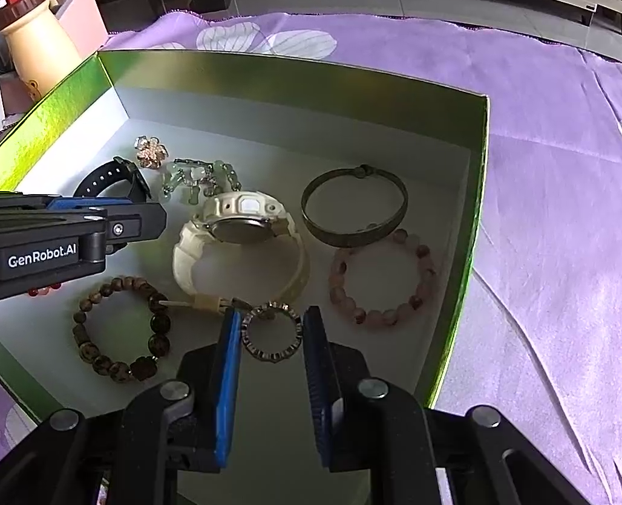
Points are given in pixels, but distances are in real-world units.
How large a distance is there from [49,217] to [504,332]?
0.673 feet

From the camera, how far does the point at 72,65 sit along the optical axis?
27.8cm

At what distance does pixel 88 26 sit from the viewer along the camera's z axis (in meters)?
0.348

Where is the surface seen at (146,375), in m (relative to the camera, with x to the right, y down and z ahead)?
(-0.079, 0.062, 0.164)

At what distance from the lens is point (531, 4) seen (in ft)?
4.174

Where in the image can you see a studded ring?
(271, 332)

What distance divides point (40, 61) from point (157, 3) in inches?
59.46

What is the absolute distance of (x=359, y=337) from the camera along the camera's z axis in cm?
17.4

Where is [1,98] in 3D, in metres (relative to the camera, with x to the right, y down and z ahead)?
(-0.343, -0.168, 0.281)

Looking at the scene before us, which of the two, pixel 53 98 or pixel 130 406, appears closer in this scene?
pixel 130 406

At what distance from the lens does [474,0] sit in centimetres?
130.7

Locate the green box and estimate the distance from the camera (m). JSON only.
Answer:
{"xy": [471, 218], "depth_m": 0.129}

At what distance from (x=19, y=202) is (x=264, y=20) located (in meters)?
0.336

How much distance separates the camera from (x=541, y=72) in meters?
0.288

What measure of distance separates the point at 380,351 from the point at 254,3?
5.608ft

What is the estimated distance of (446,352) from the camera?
9.8cm

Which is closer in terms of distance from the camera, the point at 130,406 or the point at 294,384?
the point at 130,406

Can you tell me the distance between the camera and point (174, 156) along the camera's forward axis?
0.251 metres

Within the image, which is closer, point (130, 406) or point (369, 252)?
point (130, 406)
